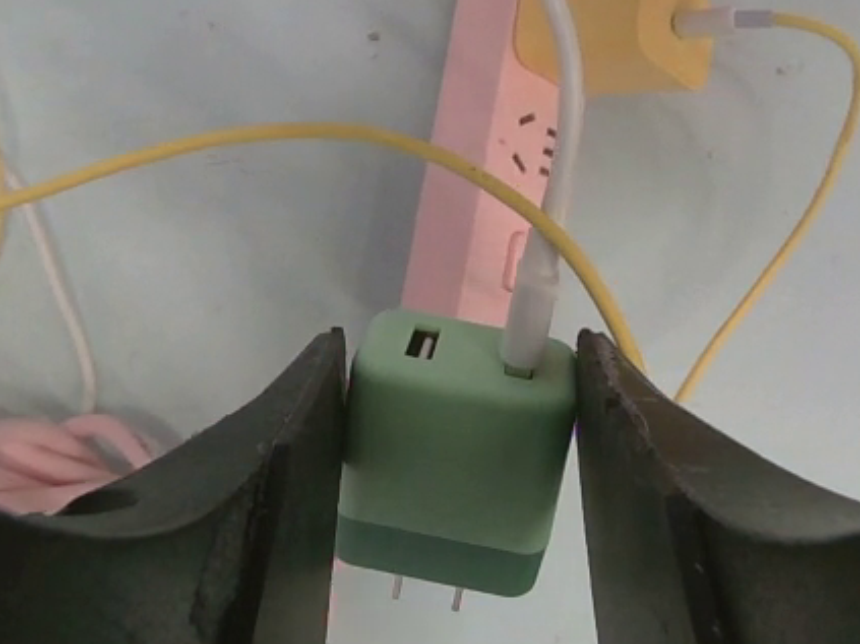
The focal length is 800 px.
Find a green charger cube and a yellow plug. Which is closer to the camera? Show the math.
Green charger cube: at (456, 439), depth ≈ 13.2 cm
Yellow plug: at (627, 3), depth ≈ 20.9 cm
Compare the depths: 13.2 < 20.9
Answer: green charger cube
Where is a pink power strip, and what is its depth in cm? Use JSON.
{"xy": [497, 114], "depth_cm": 23.1}
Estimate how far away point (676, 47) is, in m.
0.22
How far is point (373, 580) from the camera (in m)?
0.27
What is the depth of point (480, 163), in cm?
23.1
